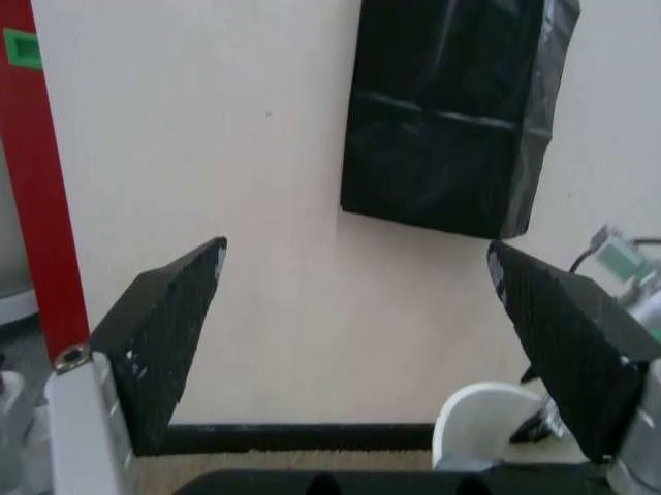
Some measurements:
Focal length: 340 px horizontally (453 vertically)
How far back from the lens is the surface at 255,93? Estimated at 45.8 cm.
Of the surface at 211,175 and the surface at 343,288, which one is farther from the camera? the surface at 343,288
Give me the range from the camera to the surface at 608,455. 7.9 cm from the camera.
